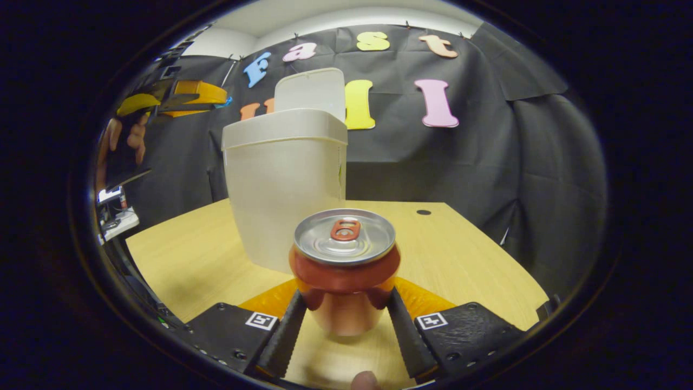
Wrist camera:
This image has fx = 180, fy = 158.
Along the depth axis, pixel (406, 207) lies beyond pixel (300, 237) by 21.8 in.
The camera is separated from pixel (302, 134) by 7.8 in.
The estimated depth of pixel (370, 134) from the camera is 27.7 in.
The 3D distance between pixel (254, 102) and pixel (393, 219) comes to 42.4 in.
